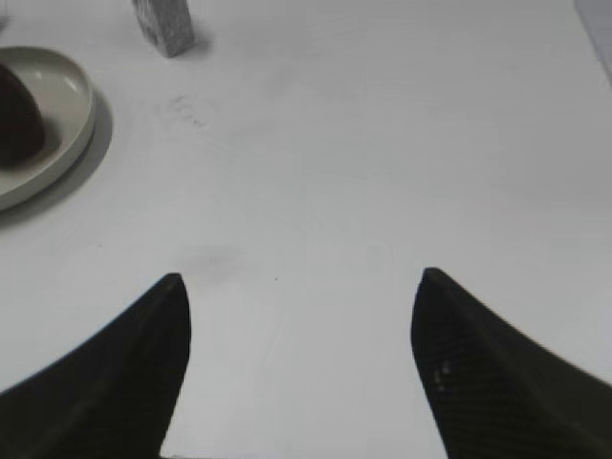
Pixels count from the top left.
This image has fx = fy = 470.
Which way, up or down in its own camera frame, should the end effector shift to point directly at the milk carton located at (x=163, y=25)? up
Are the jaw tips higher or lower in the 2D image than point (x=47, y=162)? lower
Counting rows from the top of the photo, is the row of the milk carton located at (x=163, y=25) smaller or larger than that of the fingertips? smaller
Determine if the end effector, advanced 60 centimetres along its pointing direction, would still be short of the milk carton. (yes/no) no
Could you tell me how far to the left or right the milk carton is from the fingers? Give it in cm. left 12.8 centimetres
